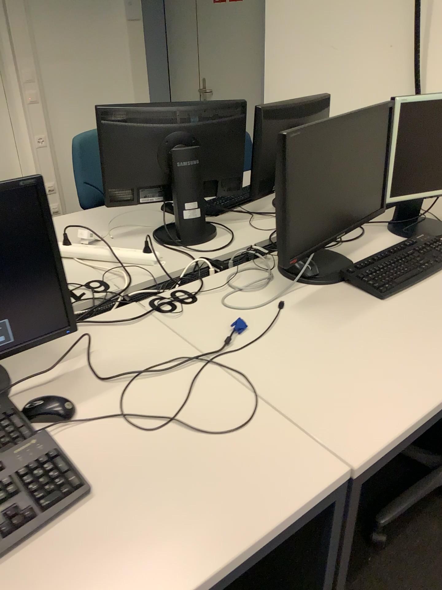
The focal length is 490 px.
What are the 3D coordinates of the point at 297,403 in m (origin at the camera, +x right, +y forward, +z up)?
(0.16, 1.04, -0.24)

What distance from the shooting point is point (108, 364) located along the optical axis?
117 centimetres

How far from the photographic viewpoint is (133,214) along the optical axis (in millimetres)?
2041

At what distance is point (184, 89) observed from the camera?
390 cm

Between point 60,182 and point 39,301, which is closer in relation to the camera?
point 39,301

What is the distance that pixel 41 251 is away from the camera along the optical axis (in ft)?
3.43

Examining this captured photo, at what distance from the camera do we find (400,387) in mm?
1075

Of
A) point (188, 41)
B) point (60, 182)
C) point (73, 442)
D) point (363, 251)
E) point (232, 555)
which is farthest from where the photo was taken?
point (60, 182)

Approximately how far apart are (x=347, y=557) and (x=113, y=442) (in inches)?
27.5

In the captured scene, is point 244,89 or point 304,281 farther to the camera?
point 244,89

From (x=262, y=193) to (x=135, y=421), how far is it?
52.2 inches

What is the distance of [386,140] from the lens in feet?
5.15

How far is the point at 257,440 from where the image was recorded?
37.5 inches

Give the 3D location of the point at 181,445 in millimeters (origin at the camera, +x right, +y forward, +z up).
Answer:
(-74, 945, -302)

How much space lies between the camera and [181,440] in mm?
956

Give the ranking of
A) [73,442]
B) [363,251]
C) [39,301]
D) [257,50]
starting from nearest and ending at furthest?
[73,442] → [39,301] → [363,251] → [257,50]

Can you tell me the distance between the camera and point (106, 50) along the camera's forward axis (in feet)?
12.9

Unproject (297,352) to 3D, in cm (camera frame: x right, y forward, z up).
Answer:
(19, 120, -16)

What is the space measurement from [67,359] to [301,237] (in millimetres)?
731

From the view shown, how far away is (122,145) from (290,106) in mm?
759

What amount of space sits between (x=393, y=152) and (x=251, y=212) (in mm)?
656

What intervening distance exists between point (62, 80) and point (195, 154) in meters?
2.63

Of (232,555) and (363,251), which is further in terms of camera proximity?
(363,251)
